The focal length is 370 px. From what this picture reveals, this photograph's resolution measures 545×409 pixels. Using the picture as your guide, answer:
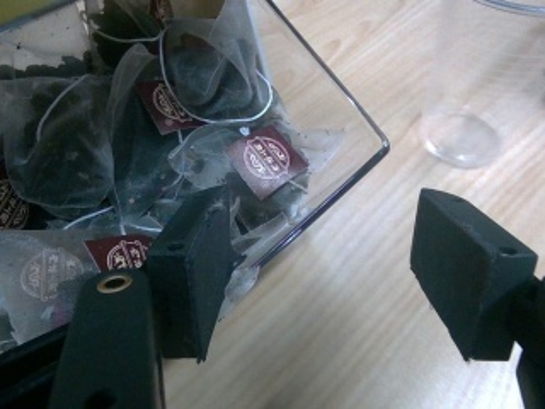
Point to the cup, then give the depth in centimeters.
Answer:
[462,135], 20.9 centimeters

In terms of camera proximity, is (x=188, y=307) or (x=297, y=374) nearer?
(x=188, y=307)

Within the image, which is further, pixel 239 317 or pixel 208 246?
pixel 239 317

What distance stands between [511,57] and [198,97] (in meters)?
0.125

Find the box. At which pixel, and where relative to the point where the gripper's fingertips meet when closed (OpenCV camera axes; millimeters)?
(329,94), offset (23, -81, 136)

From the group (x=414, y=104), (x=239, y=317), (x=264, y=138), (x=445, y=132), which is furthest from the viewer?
(x=414, y=104)

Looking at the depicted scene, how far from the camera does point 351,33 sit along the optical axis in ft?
0.946

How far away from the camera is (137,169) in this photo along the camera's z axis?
0.425 feet

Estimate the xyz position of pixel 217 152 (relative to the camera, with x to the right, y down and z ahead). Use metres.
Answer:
(-0.020, -0.019, 0.135)

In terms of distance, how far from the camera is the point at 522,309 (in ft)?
0.226

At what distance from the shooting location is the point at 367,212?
7.53 inches

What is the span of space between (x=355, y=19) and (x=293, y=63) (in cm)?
7.7

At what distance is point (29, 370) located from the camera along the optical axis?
0.065 meters

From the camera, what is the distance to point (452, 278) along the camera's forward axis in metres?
0.084

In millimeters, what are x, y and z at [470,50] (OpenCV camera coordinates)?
(84, -65, 151)

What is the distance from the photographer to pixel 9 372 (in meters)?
0.064

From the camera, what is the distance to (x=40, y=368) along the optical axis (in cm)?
6.5

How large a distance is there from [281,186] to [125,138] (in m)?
0.057

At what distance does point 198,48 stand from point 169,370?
129 millimetres
